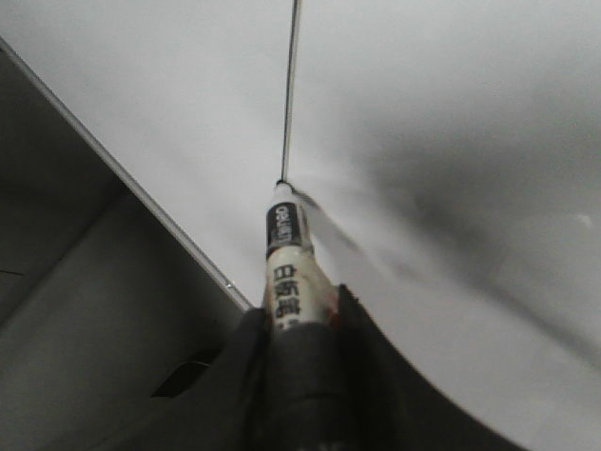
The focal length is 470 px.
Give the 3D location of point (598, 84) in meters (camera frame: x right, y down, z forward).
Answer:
(0.059, -0.028, 0.093)

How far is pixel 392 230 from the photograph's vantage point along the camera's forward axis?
0.166 m

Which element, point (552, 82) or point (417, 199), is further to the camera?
point (417, 199)

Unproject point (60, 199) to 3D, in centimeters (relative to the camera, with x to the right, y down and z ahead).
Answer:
(-55.6, -6.1, 109.1)

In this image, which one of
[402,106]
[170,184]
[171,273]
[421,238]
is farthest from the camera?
[171,273]

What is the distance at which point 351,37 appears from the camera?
13.2cm

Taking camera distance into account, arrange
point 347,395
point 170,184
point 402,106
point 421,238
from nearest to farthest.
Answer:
point 347,395, point 402,106, point 421,238, point 170,184

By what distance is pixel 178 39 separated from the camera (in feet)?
0.655

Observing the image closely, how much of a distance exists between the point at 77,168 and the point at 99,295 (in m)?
0.346

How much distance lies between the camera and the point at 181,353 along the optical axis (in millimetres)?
1115

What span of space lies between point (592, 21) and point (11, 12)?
40.8cm

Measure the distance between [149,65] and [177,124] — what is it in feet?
0.104

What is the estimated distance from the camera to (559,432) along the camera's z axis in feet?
0.521

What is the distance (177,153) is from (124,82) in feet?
0.167

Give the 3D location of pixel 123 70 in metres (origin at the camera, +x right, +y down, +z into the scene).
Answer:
(-0.099, -0.086, 0.260)

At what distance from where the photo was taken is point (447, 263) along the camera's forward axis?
15.5cm

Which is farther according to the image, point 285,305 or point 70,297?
point 70,297

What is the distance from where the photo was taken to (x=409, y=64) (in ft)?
0.403

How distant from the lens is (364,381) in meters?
0.080

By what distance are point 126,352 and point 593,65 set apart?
121.1 centimetres

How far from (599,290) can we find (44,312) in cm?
131.9

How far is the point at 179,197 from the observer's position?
0.310m

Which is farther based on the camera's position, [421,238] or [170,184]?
[170,184]
